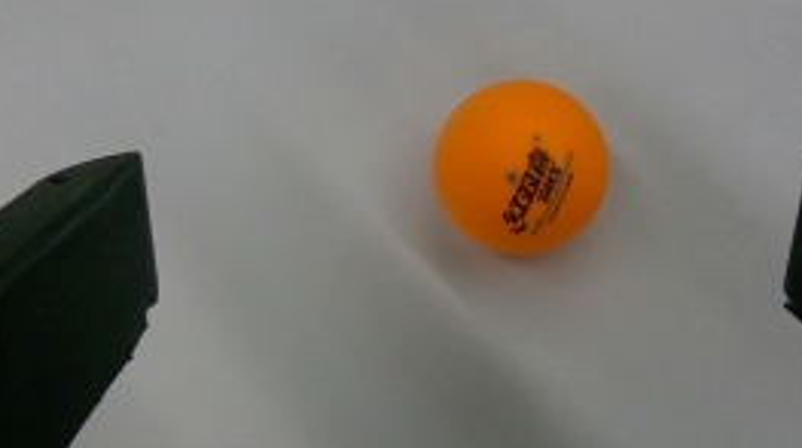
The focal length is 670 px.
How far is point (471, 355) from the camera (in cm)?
15.6
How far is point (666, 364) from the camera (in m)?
0.157
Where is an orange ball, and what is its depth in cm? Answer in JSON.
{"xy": [519, 156], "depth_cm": 13.5}
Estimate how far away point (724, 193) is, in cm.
17.4
